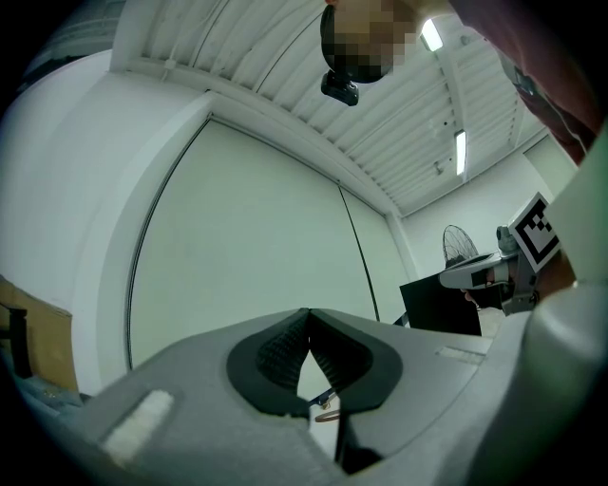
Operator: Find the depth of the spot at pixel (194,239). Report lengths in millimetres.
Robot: 567 mm, roughly.
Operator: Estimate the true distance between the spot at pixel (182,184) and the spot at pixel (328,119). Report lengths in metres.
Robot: That's roughly 1.664 m.
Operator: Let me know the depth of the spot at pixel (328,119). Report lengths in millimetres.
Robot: The spot at pixel (328,119) sits about 1380 mm away.
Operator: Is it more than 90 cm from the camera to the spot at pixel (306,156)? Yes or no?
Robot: yes
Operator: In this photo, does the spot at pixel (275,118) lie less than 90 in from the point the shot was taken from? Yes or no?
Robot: yes
